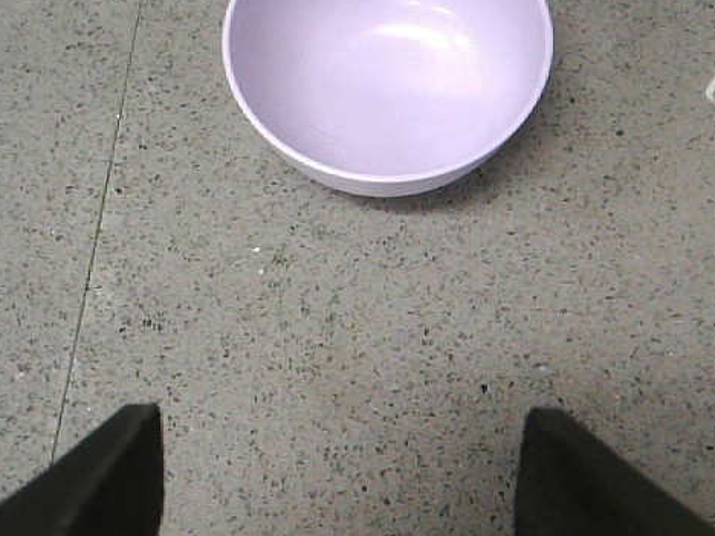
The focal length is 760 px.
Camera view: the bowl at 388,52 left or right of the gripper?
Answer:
Right.
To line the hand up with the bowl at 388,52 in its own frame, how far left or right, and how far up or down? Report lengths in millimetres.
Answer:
Right: 23 mm, up: 39 mm.
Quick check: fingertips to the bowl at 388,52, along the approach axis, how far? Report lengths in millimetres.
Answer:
~272 mm.
